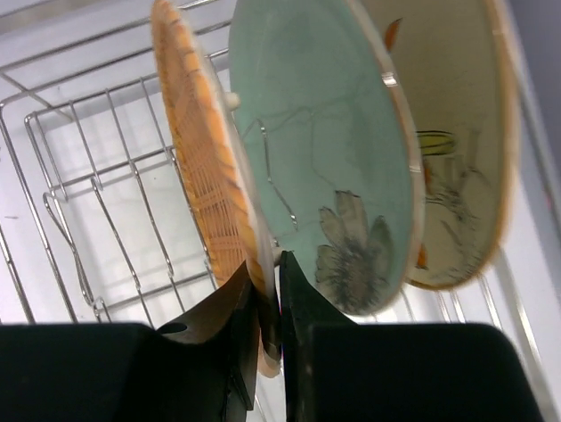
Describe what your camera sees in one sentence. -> A black gripper is at the edge of an orange plate in a metal wire rack, next to a pale green plate with a grey flower and a beige patterned plate.
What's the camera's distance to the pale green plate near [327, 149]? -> 18.3cm.
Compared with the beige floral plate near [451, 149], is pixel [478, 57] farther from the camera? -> No.
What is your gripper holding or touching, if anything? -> My gripper has its black fingers around the edge of an orange plate.
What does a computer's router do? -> Directs data between networks
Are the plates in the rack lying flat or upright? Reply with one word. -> Upright
